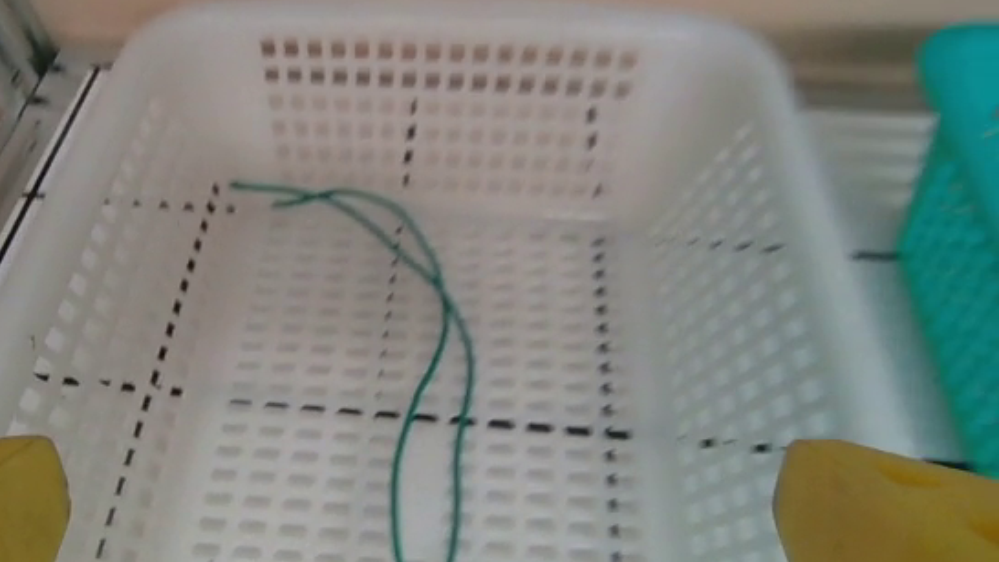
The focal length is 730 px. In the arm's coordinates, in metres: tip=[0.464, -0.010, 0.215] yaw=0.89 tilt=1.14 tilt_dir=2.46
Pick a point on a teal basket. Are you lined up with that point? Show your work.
Teal basket: at (952, 224)
Going straight down, the gripper lands: below the image
Error right in the image ~ 0.211 m
Error up in the image ~ 0.141 m
Image right, in the arm's axes = (cos(yaw), sin(yaw)) = (cos(0.89), sin(0.89)) = (0.629, 0.777)
Image up, in the arm's axes = (-sin(yaw), cos(yaw)) = (-0.777, 0.629)
Move = error right * image right + error up * image up = 0.211 * (0.629, 0.777) + 0.141 * (-0.777, 0.629) = (0.023, 0.253) m
New position = tip + move = (0.464, -0.010) + (0.023, 0.253) = (0.487, 0.243) m
Length of the move = sqrt(0.023**2 + 0.253**2) = 0.254 m
Lined up (within 0.02 m)? 0.254 >= 0.02, so no
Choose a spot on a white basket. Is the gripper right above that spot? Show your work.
White basket: at (602, 167)
Going straight down, the gripper lands: below the image
Error right in the image ~ 0.087 m
Error up in the image ~ 0.198 m
Image right, in the arm's axes = (cos(yaw), sin(yaw)) = (cos(0.89), sin(0.89)) = (0.629, 0.777)
Image up, in the arm's axes = (-sin(yaw), cos(yaw)) = (-0.777, 0.629)
Move = error right * image right + error up * image up = 0.087 * (0.629, 0.777) + 0.198 * (-0.777, 0.629) = (-0.099, 0.192) m
New position = tip + move = (0.464, -0.010) + (-0.099, 0.192) = (0.365, 0.182) m
Length of the move = sqrt((-0.099)**2 + 0.192**2) = 0.216 m
Lined up (within 0.02 m)? 0.216 >= 0.02, so no
